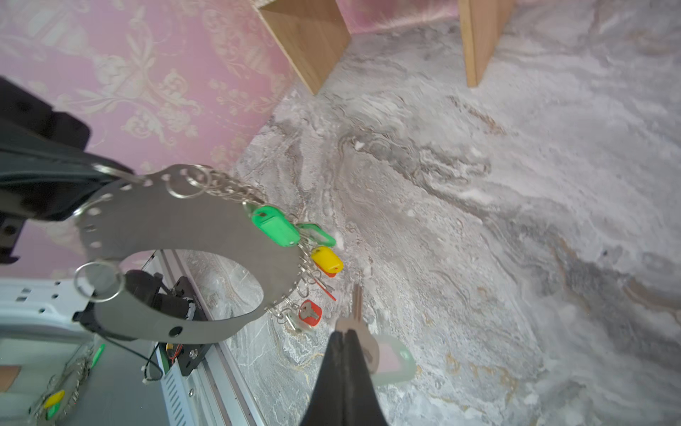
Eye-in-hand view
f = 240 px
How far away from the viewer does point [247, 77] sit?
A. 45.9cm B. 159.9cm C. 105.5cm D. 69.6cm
D
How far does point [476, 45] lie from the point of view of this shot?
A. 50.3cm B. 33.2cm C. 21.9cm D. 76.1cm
B
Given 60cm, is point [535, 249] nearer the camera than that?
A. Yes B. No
A
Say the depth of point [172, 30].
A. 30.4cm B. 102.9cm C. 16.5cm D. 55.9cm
D
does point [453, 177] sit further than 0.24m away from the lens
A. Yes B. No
A
